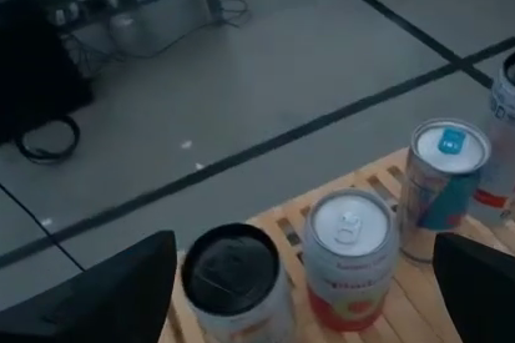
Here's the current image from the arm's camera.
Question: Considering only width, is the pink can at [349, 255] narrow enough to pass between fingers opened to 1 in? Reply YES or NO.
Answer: NO.

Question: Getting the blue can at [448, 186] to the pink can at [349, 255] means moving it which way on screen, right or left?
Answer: Left.

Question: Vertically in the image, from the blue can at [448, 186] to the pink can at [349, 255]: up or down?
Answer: Down.

